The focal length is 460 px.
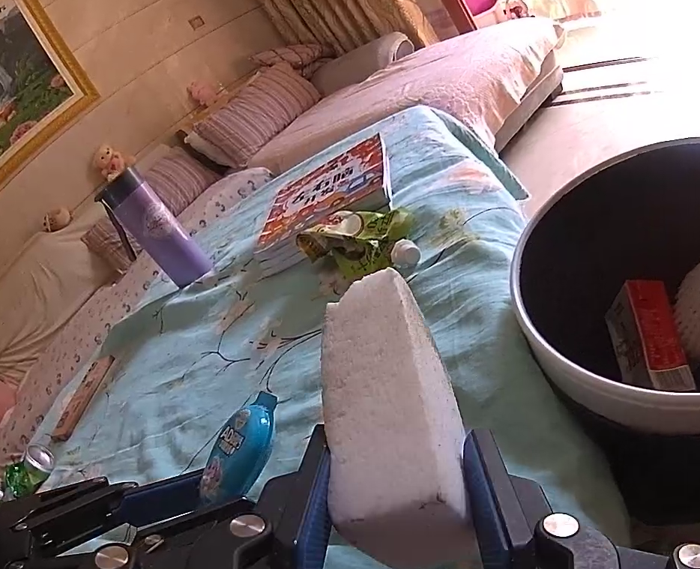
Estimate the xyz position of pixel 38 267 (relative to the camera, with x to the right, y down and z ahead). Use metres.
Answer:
(-1.568, -0.117, 1.933)

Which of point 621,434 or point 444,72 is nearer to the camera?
point 621,434

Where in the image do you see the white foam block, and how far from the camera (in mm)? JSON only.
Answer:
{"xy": [393, 428], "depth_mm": 102}

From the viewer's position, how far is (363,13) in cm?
234.2

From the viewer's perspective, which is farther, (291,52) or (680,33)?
(291,52)

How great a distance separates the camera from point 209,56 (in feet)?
8.57

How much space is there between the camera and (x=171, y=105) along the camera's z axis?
8.205ft

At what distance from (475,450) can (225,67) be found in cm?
308.2

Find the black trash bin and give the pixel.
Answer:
[546, 323]

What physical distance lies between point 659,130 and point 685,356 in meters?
1.37

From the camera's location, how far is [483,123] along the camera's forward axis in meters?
1.36

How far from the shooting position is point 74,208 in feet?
7.22

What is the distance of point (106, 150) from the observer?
223.2 cm

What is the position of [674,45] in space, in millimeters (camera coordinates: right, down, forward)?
(1571, -1258, 1664)

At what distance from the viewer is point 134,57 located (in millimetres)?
2317

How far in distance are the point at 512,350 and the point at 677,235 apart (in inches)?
6.53

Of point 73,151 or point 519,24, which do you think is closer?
point 519,24

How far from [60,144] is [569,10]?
3522 millimetres

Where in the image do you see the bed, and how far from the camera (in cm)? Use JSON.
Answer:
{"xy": [239, 345], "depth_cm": 42.3}

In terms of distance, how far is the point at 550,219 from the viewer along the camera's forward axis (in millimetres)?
261
